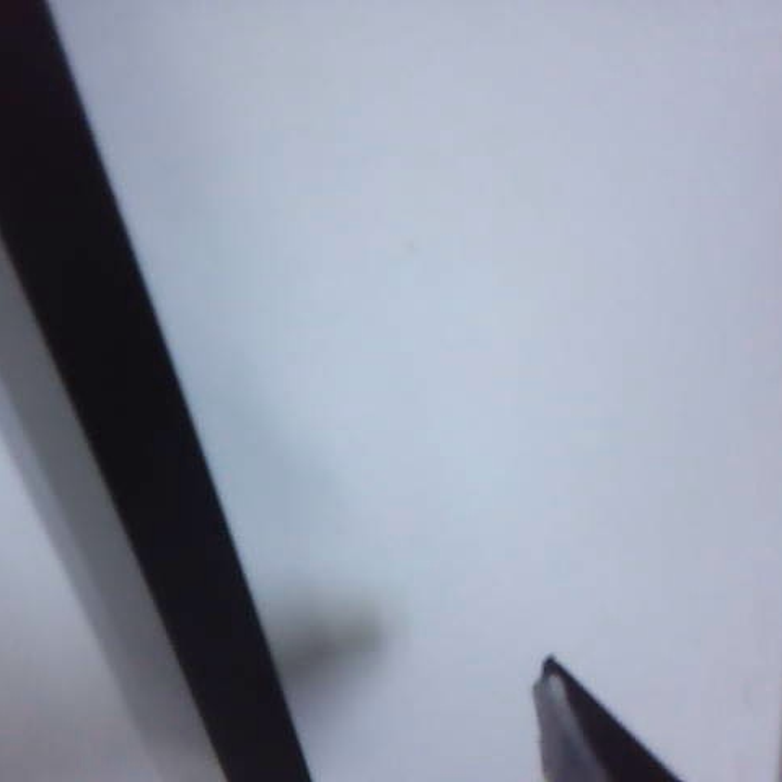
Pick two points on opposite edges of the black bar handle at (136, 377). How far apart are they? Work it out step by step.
Real span: about 1.4 cm
Opposite edges: (74, 404), (172, 363)
Apparent span = sqrt((172 - 74)^2 + (404 - 363)^2) = 106 px
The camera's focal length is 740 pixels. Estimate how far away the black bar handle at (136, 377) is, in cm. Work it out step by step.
Depth = focal length * real span / apparent span = 740 * 1.4 / 106 = 9.8 cm
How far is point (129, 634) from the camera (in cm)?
12.4
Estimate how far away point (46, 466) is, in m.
0.110
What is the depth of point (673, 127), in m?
0.114
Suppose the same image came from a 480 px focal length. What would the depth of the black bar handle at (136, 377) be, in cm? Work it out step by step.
Depth = focal length * real span / apparent span = 480 * 1.4 / 106 = 6.3 cm
